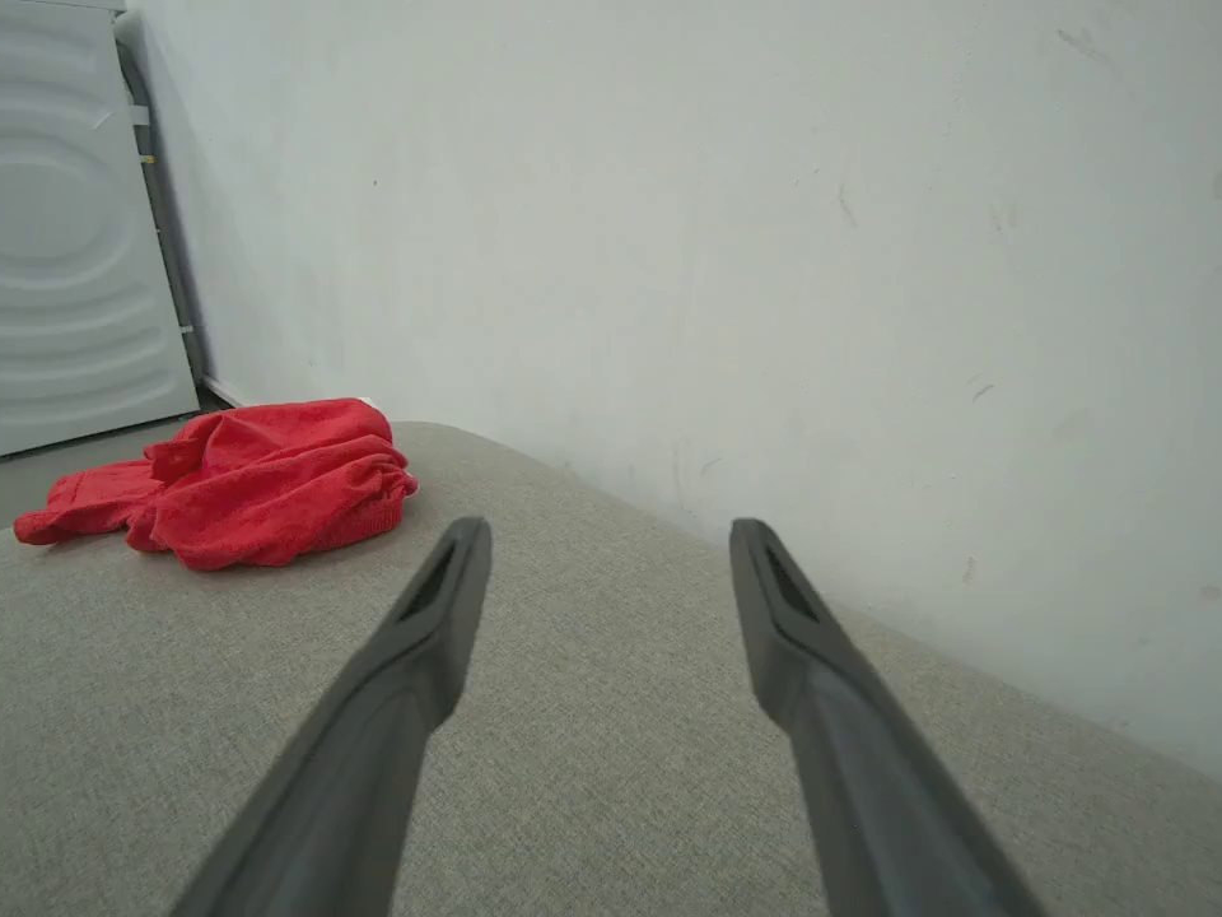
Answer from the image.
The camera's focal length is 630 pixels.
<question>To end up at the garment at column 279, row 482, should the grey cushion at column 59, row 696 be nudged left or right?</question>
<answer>right</answer>
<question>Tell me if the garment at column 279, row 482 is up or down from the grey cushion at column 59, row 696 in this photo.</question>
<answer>up</answer>
